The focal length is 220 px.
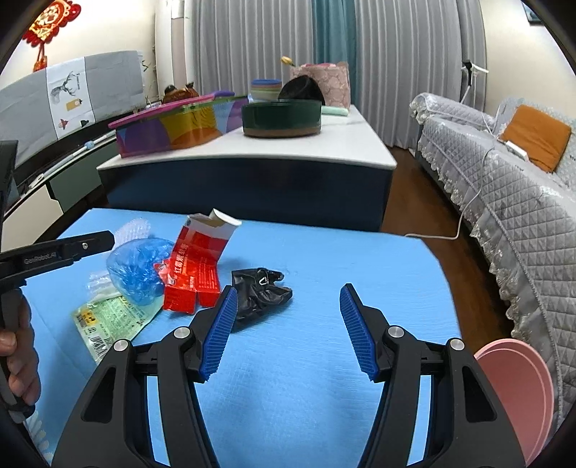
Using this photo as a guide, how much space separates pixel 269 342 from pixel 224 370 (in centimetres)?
4.7

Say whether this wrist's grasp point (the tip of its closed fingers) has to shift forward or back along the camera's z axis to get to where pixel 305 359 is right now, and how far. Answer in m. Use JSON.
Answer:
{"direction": "forward", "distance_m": 0.033}

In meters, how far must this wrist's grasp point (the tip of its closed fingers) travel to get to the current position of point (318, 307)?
0.085

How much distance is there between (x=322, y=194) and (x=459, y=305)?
0.596 meters

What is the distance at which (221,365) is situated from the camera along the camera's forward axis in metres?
0.157

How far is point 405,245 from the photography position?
26.7 cm

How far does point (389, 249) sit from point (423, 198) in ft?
3.267

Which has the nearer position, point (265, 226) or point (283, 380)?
point (283, 380)

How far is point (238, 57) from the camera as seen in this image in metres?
1.558

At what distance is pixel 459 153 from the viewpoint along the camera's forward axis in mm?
748

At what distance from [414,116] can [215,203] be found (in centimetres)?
160.4

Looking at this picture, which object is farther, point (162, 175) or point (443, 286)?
point (162, 175)

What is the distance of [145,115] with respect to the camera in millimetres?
271

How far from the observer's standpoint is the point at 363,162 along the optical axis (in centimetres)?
24.2

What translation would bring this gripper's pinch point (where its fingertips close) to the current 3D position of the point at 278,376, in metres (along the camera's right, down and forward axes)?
(-0.008, 0.075, 0.022)

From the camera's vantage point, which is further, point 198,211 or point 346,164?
point 198,211

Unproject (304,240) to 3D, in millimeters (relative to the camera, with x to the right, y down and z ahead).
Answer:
(21, 6, 280)

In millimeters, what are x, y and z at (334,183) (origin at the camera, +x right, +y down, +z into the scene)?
(57, -65, 265)

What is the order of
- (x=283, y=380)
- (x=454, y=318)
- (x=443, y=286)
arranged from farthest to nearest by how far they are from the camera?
(x=443, y=286)
(x=454, y=318)
(x=283, y=380)

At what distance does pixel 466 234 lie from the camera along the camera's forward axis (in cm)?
76.7

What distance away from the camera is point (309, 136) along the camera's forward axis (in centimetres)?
34.0

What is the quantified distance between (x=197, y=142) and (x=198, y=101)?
3.38 inches

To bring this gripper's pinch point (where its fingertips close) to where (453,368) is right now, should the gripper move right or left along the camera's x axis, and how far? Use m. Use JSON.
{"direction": "right", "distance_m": 0.054}

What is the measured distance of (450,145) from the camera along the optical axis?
830 millimetres

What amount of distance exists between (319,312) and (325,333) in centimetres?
2.3

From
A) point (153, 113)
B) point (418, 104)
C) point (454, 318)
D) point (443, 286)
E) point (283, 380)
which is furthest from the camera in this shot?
point (418, 104)

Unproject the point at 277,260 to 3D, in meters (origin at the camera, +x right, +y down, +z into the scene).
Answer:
(-0.012, 0.028, 0.253)
